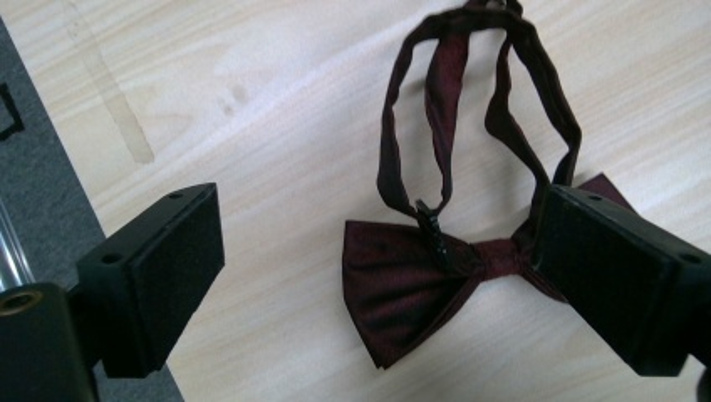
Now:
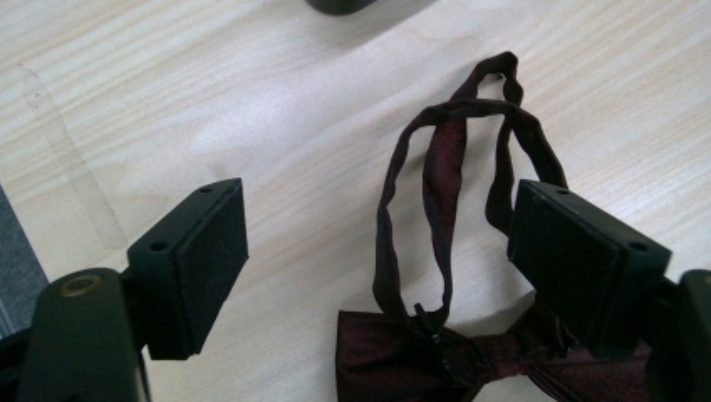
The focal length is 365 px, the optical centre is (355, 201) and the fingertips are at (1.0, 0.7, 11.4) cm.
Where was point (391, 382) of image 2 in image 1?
[394, 279]
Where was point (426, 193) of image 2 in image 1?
[428, 102]
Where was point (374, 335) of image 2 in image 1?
[379, 239]
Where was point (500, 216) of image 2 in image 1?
[497, 123]
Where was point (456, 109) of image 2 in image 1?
[457, 18]
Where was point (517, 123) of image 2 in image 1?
[515, 34]
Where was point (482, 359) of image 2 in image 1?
[479, 255]
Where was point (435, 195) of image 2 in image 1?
[436, 101]
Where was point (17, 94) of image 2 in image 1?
[58, 24]
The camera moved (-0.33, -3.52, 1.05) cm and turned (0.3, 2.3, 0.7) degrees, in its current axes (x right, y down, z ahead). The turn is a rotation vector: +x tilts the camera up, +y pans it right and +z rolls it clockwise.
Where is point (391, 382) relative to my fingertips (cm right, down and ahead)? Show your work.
Match in image 1: (394, 279)
Lens distortion: small
Without the rotation = (394, 279) rotated by (-0.3, -2.3, -0.7) degrees = (380, 280)
Shift in y = 280 - 382 = -102 px
Pixels from centre = 280 - 201 = 79 px
Depth = (focal length × move down - pixels from centre × move ahead) / shift = (365 × (-3.52) - 79 × 1.05) / (-102) = (-1284.8 - 82.95) / (-102) = -1367.75 / (-102) = 13.4 cm
Right of the camera = (x - centre x) × depth / focal length = (391 - 355) × 13.4 / 365 = 1.3 cm
Down from the camera = (y - centre y) × depth / focal length = (382 - 201) × 13.4 / 365 = 6.6 cm
From the fingertips = (right, down, depth) - fingertips = (1.3, 6.6, 13.4) - (1.0, 0.7, 11.4) = (0.3, 5.9, 2.0) cm
Between the fingers? no
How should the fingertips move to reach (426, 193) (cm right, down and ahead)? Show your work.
Match in image 1: (428, 102)
Lens distortion: small
Without the rotation = (428, 102) rotated by (-0.3, -2.3, -0.7) degrees = (412, 104)
Shift in y = 104 - 193 = -89 px
Pixels from centre = 104 - 201 = -97 px
Depth = (focal length × move down - pixels from centre × move ahead) / shift = (365 × (-3.52) - (-97) × 1.05) / (-89) = (-1284.8 - (-101.85)) / (-89) = -1182.95 / (-89) = 13.3 cm
Right of the camera = (x - centre x) × depth / focal length = (426 - 355) × 13.3 / 365 = 2.6 cm
Down from the camera = (y - centre y) × depth / focal length = (193 - 201) × 13.3 / 365 = -0.3 cm
From the fingertips = (right, down, depth) - fingertips = (2.6, -0.3, 13.3) - (1.0, 0.7, 11.4) = (1.6, -1.0, 1.9) cm
Between the fingers? no
